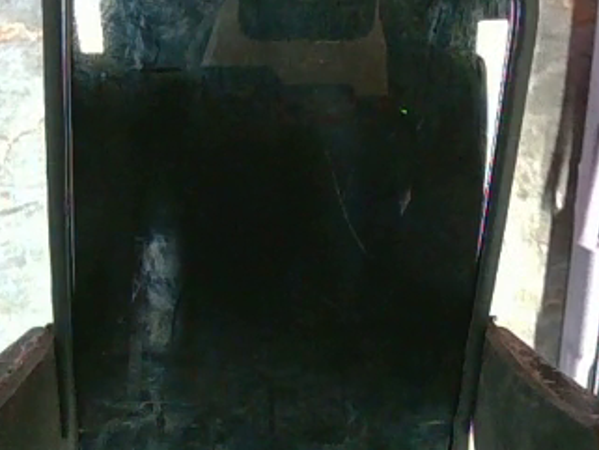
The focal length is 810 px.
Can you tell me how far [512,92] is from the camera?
133 millimetres

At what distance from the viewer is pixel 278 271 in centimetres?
13.8

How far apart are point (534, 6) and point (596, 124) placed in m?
0.024

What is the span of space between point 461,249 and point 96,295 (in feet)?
0.207

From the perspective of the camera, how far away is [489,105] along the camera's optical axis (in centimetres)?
13.3

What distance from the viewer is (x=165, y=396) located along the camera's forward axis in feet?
0.470

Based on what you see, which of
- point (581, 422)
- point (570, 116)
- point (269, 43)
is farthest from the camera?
point (570, 116)

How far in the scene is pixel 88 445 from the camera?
14.5 cm

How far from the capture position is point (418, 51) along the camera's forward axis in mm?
130

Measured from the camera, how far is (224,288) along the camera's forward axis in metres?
0.139

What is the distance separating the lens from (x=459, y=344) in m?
0.142

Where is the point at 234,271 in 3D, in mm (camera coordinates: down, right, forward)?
(8, -11, 138)

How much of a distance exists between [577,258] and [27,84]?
104 mm

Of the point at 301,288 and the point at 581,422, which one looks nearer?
the point at 581,422

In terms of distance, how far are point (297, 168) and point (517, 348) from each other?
0.046 metres

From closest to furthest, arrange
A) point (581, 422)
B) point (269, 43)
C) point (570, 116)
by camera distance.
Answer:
point (581, 422)
point (269, 43)
point (570, 116)

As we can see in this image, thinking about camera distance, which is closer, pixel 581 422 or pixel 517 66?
pixel 581 422

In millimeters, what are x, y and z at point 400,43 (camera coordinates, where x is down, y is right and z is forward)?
(-29, 16, 129)

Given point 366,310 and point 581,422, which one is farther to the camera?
point 366,310

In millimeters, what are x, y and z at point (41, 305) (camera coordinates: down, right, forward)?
(16, -51, 157)

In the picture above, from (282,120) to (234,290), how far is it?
0.099 feet

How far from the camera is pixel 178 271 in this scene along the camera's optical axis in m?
0.138

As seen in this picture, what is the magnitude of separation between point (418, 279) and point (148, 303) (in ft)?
0.154
